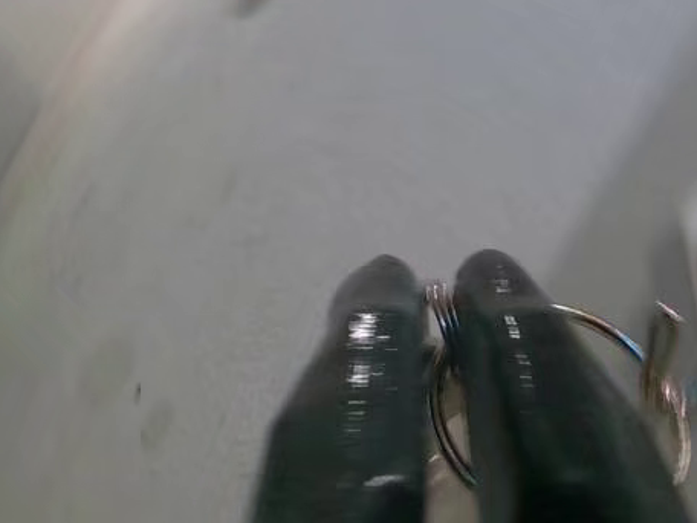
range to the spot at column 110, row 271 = 43.0 centimeters
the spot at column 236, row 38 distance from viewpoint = 42.7 centimeters
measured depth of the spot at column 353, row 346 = 7.2 centimeters
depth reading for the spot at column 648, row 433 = 6.5 centimeters
